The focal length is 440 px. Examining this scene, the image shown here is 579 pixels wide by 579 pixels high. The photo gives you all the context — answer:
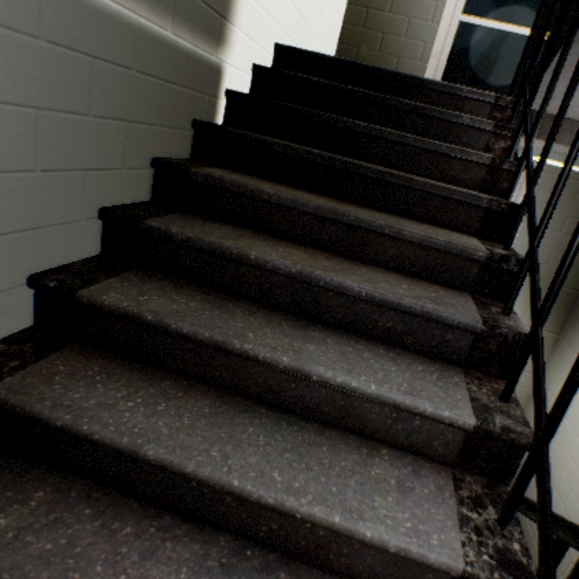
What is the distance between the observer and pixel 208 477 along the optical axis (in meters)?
1.00

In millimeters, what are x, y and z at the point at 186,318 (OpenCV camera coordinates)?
(-300, 86, 1313)

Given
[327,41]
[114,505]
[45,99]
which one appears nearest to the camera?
[114,505]

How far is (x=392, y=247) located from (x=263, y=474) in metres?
0.99

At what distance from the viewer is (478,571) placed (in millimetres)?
896

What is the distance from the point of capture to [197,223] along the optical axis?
168cm

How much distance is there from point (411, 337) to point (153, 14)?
4.64 ft

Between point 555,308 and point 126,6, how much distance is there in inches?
178

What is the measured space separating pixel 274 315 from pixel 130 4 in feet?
3.57

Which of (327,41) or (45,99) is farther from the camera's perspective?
(327,41)

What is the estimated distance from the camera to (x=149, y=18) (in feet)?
5.05

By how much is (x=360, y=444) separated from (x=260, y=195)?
996mm

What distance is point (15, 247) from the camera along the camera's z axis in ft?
4.20

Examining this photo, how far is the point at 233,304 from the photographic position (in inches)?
58.5

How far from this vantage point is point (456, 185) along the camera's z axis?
6.89 ft

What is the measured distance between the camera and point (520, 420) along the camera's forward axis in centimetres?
117

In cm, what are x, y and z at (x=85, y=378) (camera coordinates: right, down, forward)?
(-56, 25, 123)

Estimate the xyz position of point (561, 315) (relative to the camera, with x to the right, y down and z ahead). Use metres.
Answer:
(2.82, 0.27, 4.36)

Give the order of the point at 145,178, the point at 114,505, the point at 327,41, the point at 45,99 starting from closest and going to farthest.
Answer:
the point at 114,505, the point at 45,99, the point at 145,178, the point at 327,41

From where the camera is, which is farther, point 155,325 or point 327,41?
point 327,41

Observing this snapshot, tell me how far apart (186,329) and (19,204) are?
57 cm

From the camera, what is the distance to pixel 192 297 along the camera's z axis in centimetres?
146

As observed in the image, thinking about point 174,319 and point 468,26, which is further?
point 468,26
